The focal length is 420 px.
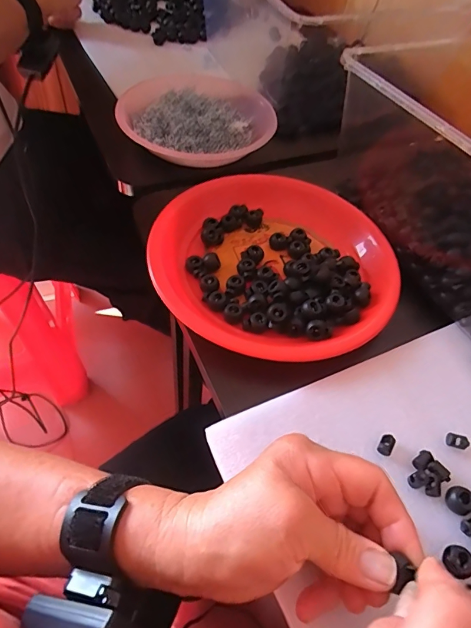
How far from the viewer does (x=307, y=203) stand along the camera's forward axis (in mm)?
442

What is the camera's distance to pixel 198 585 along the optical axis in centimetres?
21.4

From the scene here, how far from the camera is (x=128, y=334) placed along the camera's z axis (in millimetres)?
1236

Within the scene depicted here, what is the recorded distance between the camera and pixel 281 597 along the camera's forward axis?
23.2cm

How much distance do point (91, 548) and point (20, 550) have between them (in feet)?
0.186

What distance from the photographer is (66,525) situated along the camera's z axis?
23.5cm

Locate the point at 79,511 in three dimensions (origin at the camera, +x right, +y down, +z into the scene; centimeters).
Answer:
(-8.9, 11.2, 23.9)

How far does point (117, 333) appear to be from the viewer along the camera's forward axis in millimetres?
1242

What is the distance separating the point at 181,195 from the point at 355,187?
0.641ft

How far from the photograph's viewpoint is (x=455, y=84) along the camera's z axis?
569mm

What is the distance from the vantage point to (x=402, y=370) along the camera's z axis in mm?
346

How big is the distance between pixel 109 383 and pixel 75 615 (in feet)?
3.104

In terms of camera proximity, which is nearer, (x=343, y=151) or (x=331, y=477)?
(x=331, y=477)

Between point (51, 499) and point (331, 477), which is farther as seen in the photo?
point (51, 499)

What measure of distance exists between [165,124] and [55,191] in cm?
29.0

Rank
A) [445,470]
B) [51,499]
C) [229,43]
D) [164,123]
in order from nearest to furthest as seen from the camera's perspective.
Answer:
1. [51,499]
2. [445,470]
3. [164,123]
4. [229,43]

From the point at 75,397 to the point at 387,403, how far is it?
0.916 m

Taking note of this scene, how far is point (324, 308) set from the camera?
1.187ft

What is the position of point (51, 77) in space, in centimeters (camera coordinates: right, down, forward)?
(-49.4, -63.5, 112.5)

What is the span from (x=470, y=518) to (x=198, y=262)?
286mm

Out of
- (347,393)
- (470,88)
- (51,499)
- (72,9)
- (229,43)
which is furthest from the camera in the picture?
(229,43)

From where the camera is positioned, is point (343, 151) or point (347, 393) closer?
point (347, 393)

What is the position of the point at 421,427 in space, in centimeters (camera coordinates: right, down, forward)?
(13.9, 8.5, 31.4)
